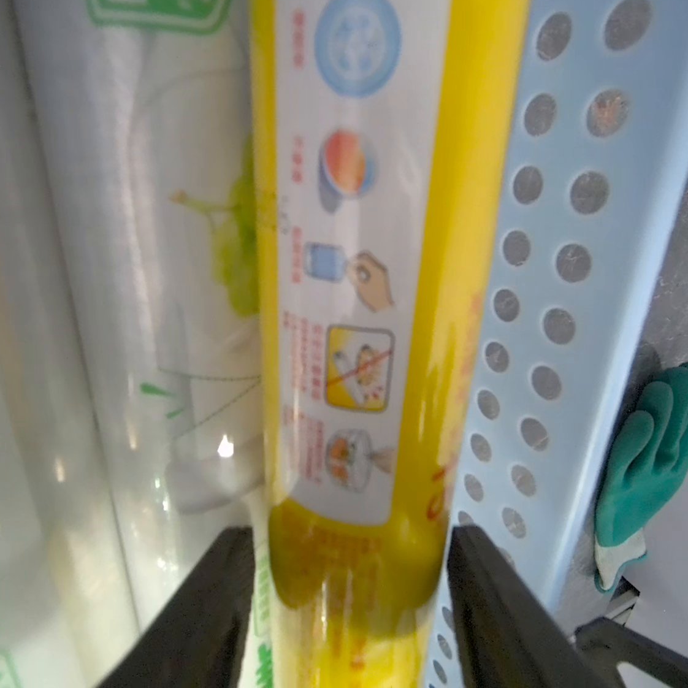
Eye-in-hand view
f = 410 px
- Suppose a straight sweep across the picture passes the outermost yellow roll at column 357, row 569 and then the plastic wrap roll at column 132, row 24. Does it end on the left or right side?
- Left.
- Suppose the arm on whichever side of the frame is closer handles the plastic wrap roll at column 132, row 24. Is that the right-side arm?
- No.
